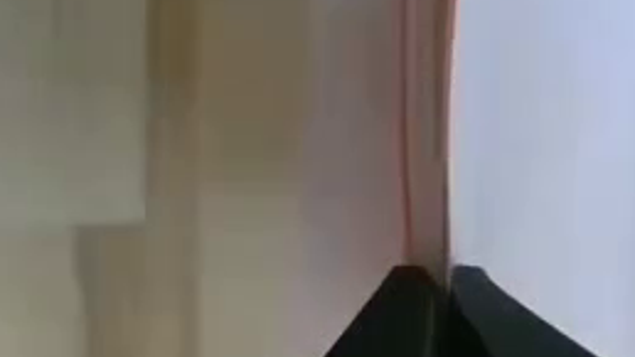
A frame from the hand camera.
**Looking at this photo, what's the depth of the spot at (x=11, y=240)?
Options: 24.9 cm | 38.4 cm | 10.5 cm | 16.2 cm**
16.2 cm

**Roughly how much farther back than the spot at (x=616, y=183) is the spot at (x=193, y=247)?**
2.5 cm

**What's the camera's distance to the spot at (x=20, y=139)?
Options: 24.7 cm | 9.8 cm | 15.6 cm**
15.6 cm

**Distance of the spot at (x=276, y=146) from the lens?
Options: 9.7 cm | 17.0 cm | 52.6 cm | 29.9 cm**
17.0 cm

**What's the depth of the spot at (x=75, y=171) in this frame?
Options: 25.7 cm | 16.0 cm**
16.0 cm

**What's the distance from my viewpoint to the spot at (x=434, y=257)?
Options: 7.0 cm | 11.1 cm**
11.1 cm

